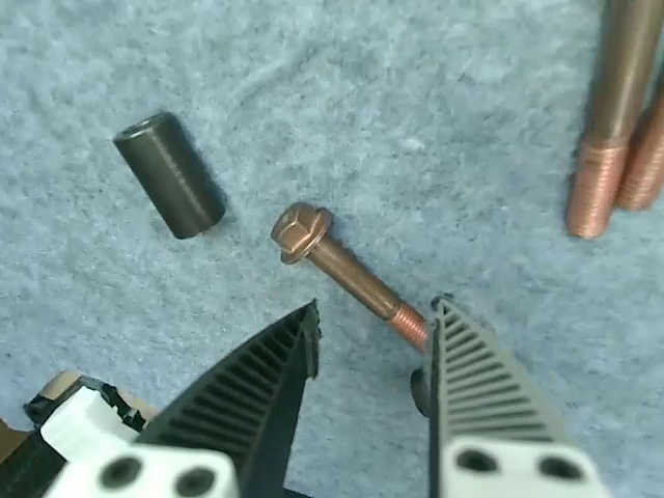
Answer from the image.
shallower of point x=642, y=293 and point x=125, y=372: Point x=642, y=293
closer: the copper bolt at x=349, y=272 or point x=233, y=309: The copper bolt at x=349, y=272
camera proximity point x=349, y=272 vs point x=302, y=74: Point x=302, y=74
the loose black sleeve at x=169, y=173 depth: 132 millimetres
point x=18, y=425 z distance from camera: 294 millimetres
